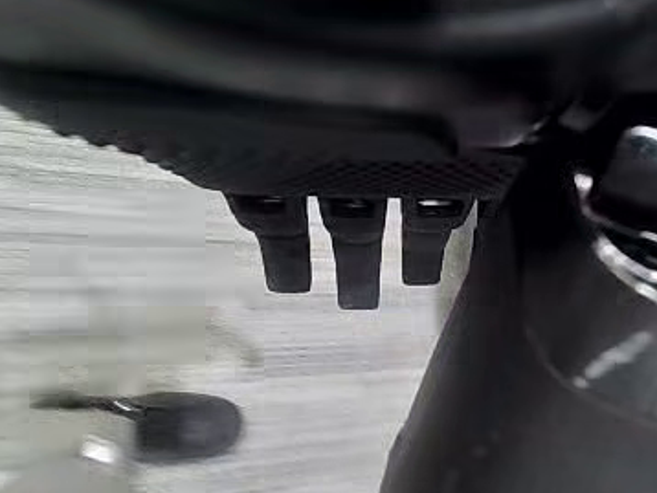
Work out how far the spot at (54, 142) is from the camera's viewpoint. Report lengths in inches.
about 23.8 inches
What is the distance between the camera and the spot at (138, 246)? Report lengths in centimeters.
about 61.5 centimeters
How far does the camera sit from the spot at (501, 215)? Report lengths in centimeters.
about 7.4 centimeters
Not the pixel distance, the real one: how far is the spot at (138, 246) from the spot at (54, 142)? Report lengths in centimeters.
about 12.5 centimeters
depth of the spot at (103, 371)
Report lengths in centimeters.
about 58.2 centimeters
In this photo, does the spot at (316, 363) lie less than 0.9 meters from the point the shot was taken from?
yes
